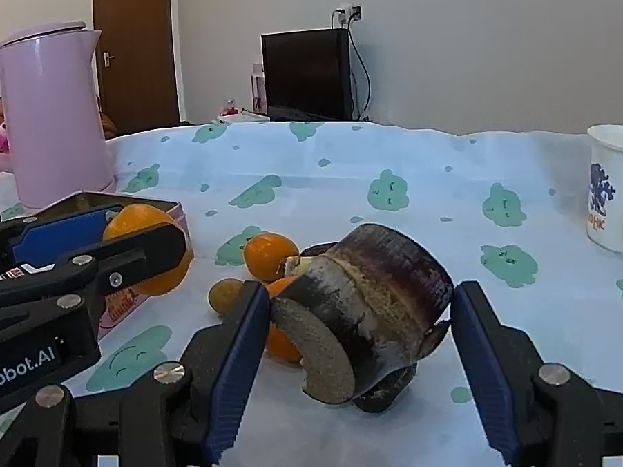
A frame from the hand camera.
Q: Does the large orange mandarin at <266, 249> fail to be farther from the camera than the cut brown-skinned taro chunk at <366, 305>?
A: no
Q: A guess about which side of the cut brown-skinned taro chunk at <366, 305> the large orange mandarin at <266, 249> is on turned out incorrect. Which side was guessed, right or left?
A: right
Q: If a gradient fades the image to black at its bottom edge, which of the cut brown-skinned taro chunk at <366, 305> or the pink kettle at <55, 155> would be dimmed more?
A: the cut brown-skinned taro chunk
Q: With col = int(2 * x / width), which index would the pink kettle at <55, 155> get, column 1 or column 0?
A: column 0
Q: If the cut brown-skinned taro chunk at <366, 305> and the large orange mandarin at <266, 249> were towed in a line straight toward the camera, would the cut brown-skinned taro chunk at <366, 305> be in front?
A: yes
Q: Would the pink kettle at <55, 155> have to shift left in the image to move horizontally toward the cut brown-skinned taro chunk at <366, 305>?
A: no
